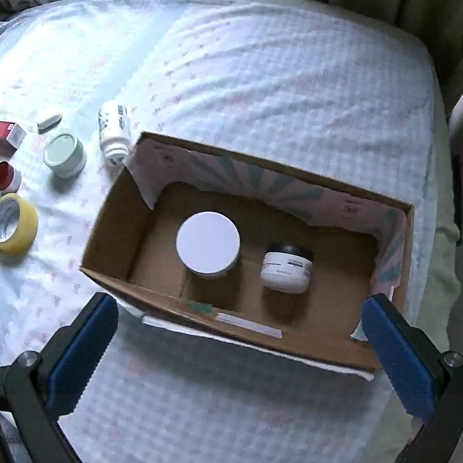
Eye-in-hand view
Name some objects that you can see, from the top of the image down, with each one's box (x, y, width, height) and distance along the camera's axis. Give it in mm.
1. white plastic bottle: [98, 100, 33, 65], 386 mm
2. small white object: [36, 112, 26, 21], 449 mm
3. cardboard box: [81, 133, 332, 236], 333 mm
4. small white object: [43, 133, 44, 45], 385 mm
5. small white object: [176, 212, 64, 66], 301 mm
6. white jar black lid: [266, 243, 47, 19], 300 mm
7. small white object: [260, 244, 53, 50], 291 mm
8. small white object: [215, 312, 68, 27], 264 mm

